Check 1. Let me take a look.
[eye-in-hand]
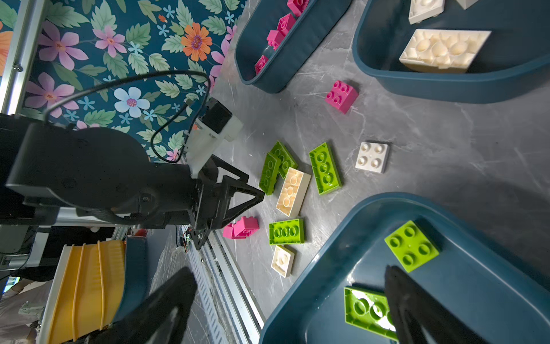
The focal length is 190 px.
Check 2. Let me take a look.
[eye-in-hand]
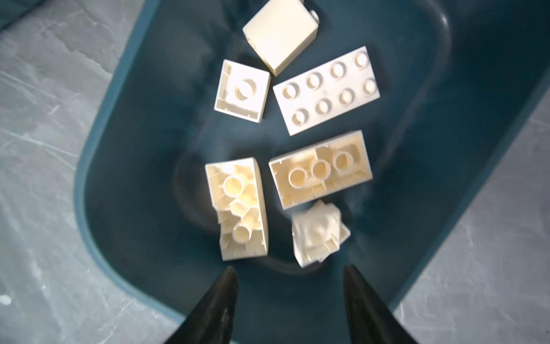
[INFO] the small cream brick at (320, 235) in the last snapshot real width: 1.5 inches.
